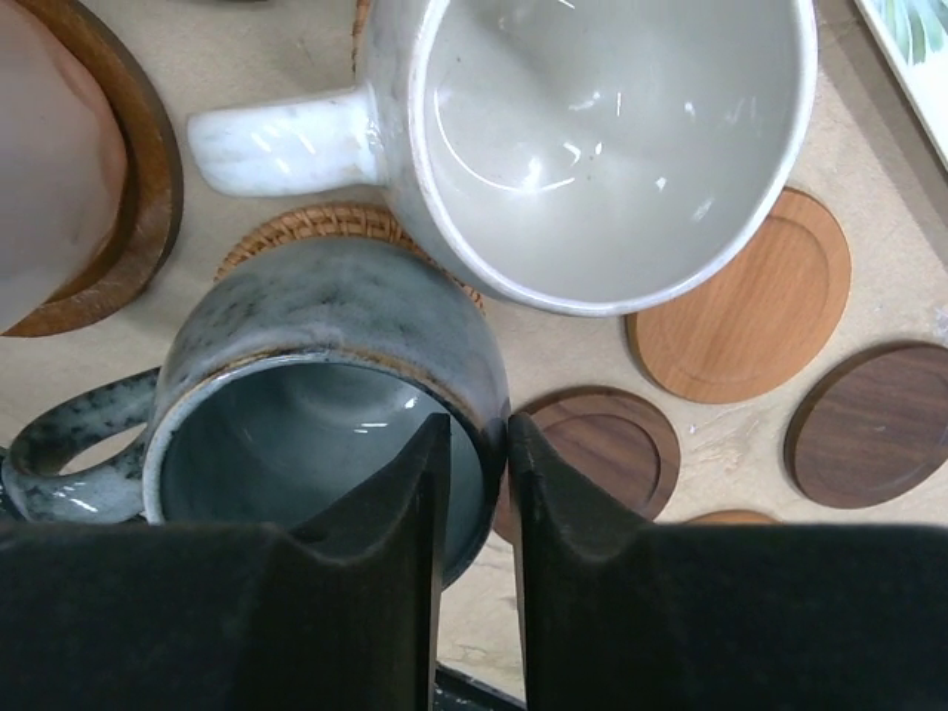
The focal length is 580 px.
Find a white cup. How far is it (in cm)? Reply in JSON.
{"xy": [593, 132], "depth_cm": 18.7}
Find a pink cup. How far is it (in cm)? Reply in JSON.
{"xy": [52, 148], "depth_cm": 12.7}
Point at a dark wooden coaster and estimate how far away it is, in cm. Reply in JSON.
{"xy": [141, 178], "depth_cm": 17.2}
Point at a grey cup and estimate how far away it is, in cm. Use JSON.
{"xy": [319, 341], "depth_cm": 11.9}
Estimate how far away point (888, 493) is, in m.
0.28
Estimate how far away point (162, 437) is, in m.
0.12
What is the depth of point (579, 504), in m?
0.09
